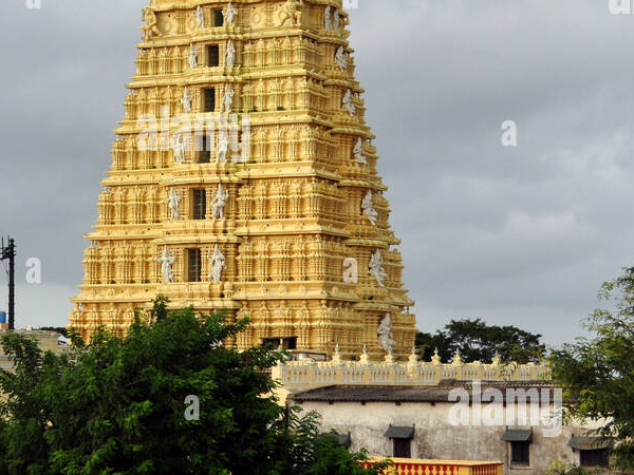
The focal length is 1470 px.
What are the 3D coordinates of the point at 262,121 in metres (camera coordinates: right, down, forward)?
(-2.35, -5.02, 63.85)

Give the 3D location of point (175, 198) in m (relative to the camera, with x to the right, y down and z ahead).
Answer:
(-6.14, -1.68, 64.07)

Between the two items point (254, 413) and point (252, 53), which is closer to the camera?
point (254, 413)

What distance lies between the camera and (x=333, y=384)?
4719 centimetres

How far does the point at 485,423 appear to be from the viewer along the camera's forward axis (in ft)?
138

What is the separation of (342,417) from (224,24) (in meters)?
26.8

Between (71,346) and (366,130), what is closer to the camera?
(71,346)

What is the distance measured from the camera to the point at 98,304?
65.1 meters

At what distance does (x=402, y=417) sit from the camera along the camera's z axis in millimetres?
42821

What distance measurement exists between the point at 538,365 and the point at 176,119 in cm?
1973

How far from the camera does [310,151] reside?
205 feet

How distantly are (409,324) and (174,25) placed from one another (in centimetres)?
1716

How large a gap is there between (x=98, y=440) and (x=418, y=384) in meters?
25.4

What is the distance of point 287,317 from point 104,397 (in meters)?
33.2

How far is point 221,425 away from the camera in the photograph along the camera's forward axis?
1115 inches

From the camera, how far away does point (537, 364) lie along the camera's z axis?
186 feet

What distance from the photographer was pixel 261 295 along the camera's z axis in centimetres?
6178

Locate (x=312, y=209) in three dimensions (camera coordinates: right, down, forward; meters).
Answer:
(-0.21, -1.18, 61.92)

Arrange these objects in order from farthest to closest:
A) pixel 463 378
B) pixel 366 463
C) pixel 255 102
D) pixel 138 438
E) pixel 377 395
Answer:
1. pixel 255 102
2. pixel 463 378
3. pixel 377 395
4. pixel 366 463
5. pixel 138 438

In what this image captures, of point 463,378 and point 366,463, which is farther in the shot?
point 463,378

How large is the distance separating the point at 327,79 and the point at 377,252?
7946 millimetres

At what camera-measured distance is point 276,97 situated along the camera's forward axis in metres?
63.9

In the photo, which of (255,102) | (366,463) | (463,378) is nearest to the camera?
(366,463)
